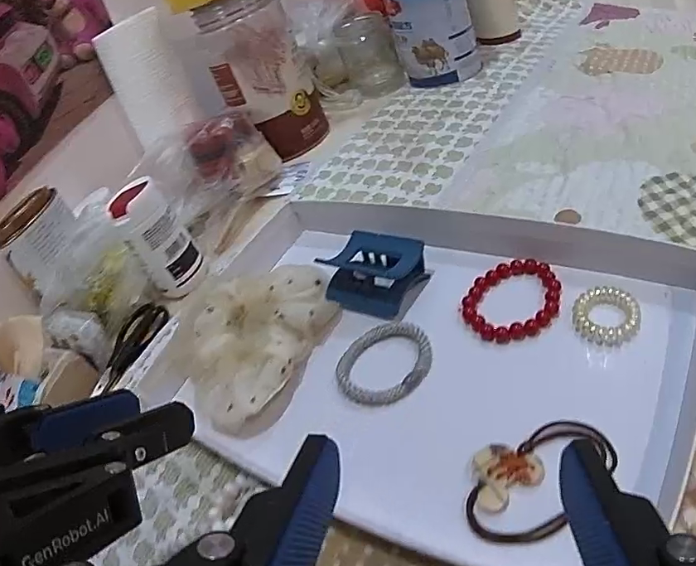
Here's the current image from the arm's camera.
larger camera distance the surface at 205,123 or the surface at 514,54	the surface at 514,54
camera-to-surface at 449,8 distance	53.8 cm
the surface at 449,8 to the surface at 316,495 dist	58.6 cm
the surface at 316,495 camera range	10.6 cm
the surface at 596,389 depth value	24.5 cm
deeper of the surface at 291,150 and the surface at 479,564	the surface at 291,150
